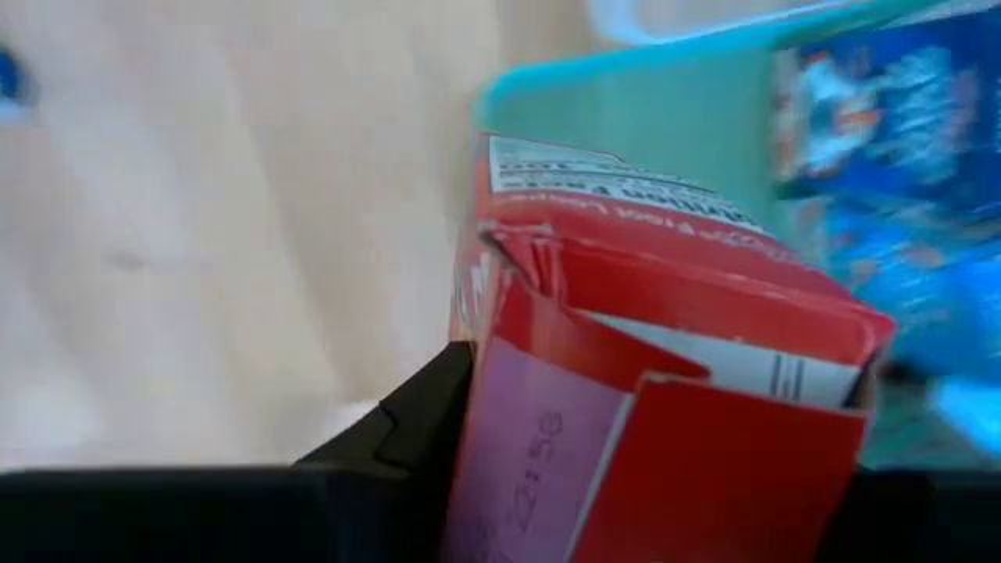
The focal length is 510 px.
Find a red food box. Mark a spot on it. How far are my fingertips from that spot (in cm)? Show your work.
Where the fingertips would meet: at (547, 364), depth ~ 10.9 cm
Red food box: at (676, 349), depth ~ 5.3 cm
Ahead = object depth - fingertip depth = 5.3 - 10.9 = -5.6 cm
Right of the fingertips ~ 0.8 cm
Down from the fingertips ~ -1.1 cm
Straight-line distance = sqrt(ahead**2 + right**2 + down**2) = sqrt((-5.6)**2 + 0.8**2 + (-1.1)**2) = 5.8 cm
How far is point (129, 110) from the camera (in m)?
0.255
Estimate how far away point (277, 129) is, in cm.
26.7
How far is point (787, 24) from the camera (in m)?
0.263
